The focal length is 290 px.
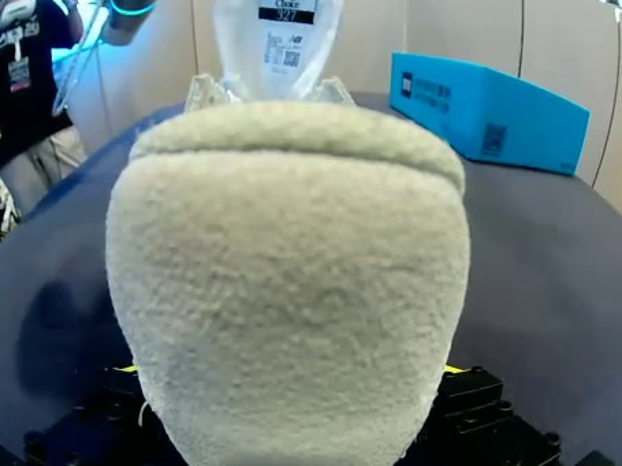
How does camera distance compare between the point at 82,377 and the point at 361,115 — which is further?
the point at 82,377

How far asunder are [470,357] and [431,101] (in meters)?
0.457

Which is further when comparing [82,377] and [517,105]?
[517,105]

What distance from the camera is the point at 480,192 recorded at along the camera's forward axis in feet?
0.938

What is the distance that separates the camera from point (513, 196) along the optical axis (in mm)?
285

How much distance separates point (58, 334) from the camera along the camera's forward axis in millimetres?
126

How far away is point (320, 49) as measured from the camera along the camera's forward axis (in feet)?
0.444

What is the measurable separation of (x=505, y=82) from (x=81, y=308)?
0.521 m

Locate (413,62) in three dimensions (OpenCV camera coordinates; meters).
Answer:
(0.209, -0.345, 0.480)

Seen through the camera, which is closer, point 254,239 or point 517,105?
point 254,239

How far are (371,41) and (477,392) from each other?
1816 millimetres

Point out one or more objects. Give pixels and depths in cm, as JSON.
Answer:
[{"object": "tongue", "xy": [278, 25], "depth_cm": 13.3}]

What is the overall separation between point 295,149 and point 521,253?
0.799ft

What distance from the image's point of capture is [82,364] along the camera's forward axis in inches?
4.46

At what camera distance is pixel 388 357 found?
0.047 m

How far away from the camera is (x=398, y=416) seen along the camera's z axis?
5.1cm

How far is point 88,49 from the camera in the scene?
1165mm

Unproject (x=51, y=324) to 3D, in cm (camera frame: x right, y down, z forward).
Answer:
(-17.9, 6.1, 13.1)
